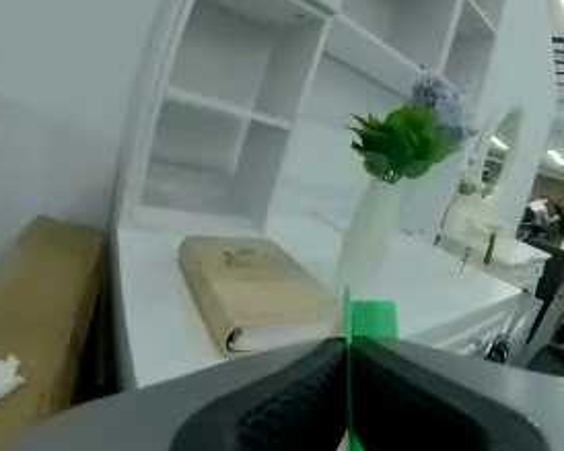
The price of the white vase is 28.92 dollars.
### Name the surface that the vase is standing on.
A white desk top

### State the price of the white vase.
The white vase costs 28.92 dollars.

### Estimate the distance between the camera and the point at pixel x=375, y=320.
0.119 meters

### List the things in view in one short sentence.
In view are a tan book-like object, a white vase with leaves and a flower, white shelves, a brown cardboard box, a mirror and a gripper with a green piece.

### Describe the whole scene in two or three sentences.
A white desk with built-in open shelves holds a tan book-like object and a white vase with green leaves and a bluish-purple flower. A long brown cardboard box stands to the left, and dark gripper parts with a bright green piece show at the bottom. In the background on the right are a white piece of furniture with a mirror and part of a larger room with ceiling lights.

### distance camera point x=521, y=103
1.596 meters

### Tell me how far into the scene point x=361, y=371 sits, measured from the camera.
0.098 meters

